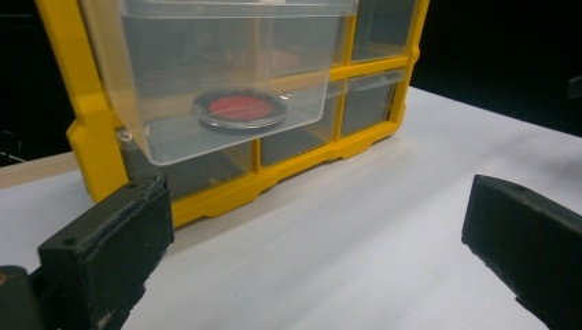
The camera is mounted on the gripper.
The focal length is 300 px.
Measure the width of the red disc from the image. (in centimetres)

1.3

